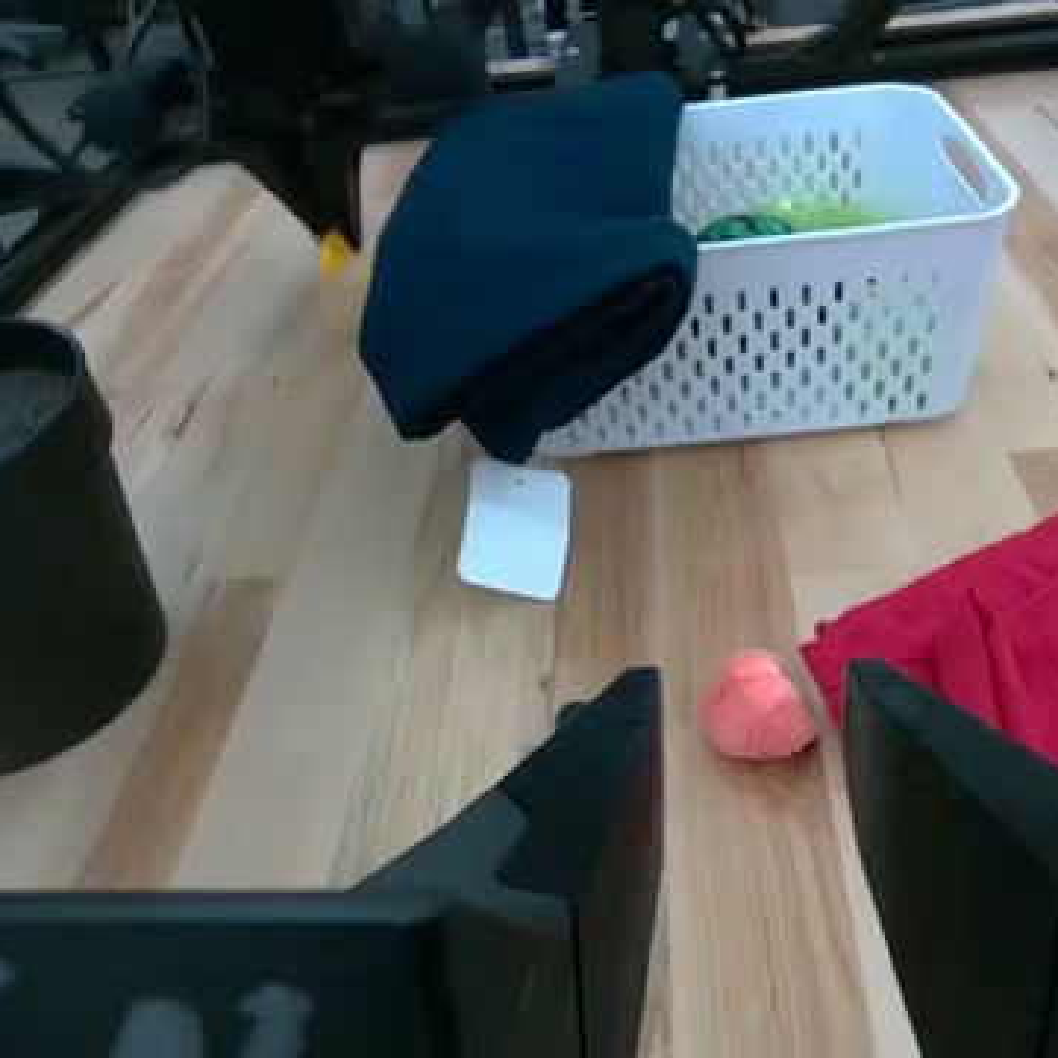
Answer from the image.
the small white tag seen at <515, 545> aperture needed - 0.04 metres.
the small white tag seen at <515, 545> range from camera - 0.32 metres.
